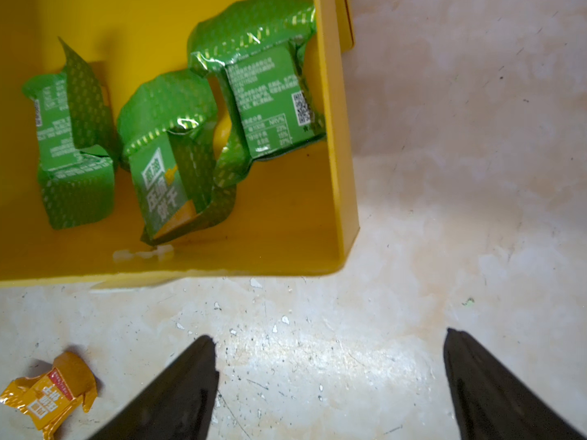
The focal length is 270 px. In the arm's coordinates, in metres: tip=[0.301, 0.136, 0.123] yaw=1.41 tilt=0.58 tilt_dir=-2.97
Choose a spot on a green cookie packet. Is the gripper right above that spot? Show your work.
Green cookie packet: at (76, 131)
Going straight down, the gripper lands at: (366, 278)
Offset right in the image ≈ -0.133 m
Offset up in the image ≈ 0.082 m
Image right, in the arm's axes = (cos(yaw), sin(yaw)) = (cos(1.41), sin(1.41)) = (0.160, 0.987)
Image up, in the arm's axes = (-sin(yaw), cos(yaw)) = (-0.987, 0.160)
Move = offset right × image right + offset up × image up = -0.133 × (0.160, 0.987) + 0.082 × (-0.987, 0.160) = (-0.102, -0.118) m
Goal = tip + move = (0.301, 0.136) + (-0.102, -0.118) = (0.199, 0.018) m
Length of the move = √((-0.102)² + (-0.118)²) = 0.156 m
Lined up (within 0.02 m)? 0.156 ≥ 0.02, so no
